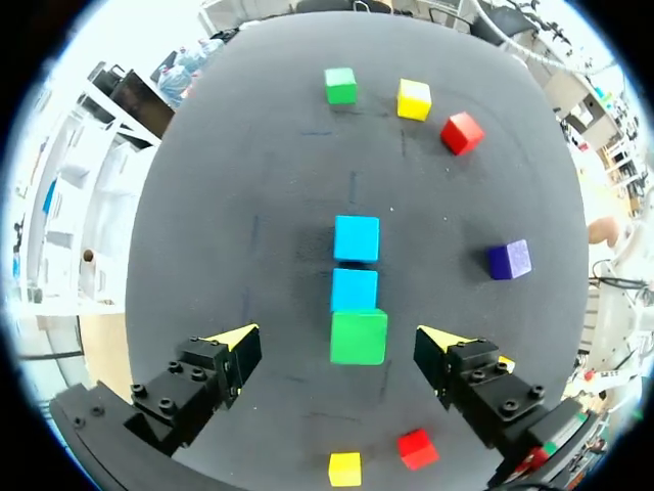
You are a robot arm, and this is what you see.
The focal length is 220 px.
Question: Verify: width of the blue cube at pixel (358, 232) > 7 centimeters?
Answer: no

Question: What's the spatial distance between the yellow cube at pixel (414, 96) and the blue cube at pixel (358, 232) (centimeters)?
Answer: 15.1 centimeters

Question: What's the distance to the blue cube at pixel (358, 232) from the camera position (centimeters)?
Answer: 14.9 centimeters

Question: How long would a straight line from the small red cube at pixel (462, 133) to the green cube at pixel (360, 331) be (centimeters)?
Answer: 19.0 centimeters

